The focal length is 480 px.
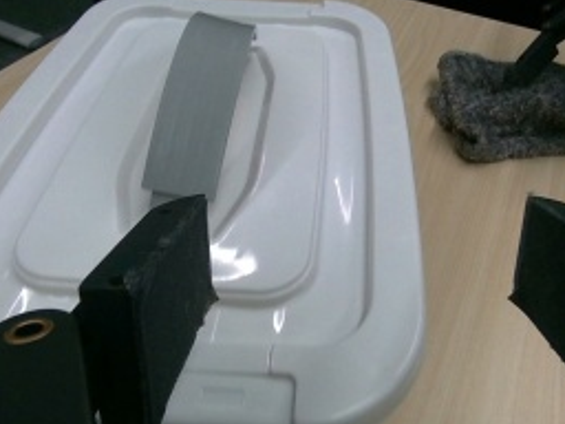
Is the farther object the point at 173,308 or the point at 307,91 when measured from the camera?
the point at 307,91

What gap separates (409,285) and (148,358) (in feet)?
0.310

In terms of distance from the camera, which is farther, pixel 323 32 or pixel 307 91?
pixel 323 32

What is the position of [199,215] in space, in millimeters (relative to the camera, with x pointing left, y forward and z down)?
(16, 95, 1)

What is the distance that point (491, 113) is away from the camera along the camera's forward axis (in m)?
0.369

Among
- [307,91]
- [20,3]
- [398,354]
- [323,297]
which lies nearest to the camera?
[398,354]

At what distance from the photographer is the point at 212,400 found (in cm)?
12.9

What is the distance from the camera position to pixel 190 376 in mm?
133

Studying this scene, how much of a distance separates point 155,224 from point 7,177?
0.133 metres

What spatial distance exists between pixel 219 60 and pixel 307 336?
0.333 feet

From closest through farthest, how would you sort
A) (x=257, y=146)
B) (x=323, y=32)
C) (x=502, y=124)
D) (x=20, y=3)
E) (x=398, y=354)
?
(x=398, y=354), (x=257, y=146), (x=323, y=32), (x=502, y=124), (x=20, y=3)

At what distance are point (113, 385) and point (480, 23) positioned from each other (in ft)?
1.912

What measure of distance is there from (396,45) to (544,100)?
0.188 metres

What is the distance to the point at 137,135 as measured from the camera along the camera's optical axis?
0.203m

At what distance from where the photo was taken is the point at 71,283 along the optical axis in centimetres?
15.5

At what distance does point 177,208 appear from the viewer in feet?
0.307

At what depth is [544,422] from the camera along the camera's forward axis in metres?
0.246

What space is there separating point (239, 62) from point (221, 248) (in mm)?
68

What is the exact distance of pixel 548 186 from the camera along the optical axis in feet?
1.177

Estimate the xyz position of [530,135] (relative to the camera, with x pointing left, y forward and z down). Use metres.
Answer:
(-0.204, 0.376, -0.063)

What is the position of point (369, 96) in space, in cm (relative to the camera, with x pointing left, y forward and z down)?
(-4.0, 21.5, -5.3)

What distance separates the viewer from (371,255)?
15.6 cm

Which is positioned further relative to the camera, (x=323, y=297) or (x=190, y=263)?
(x=323, y=297)
